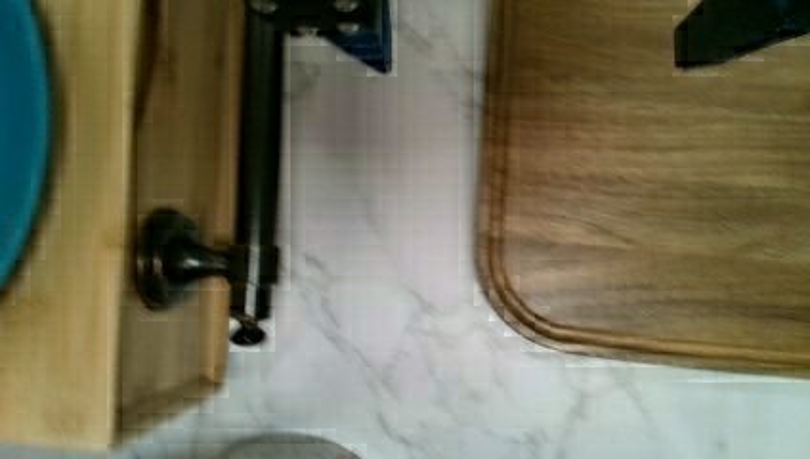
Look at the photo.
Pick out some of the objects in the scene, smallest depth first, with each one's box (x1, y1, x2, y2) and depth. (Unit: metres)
- blue plate: [0, 0, 50, 289], 0.243 m
- wooden box: [0, 0, 243, 449], 0.278 m
- wooden cutting board: [478, 0, 810, 377], 0.350 m

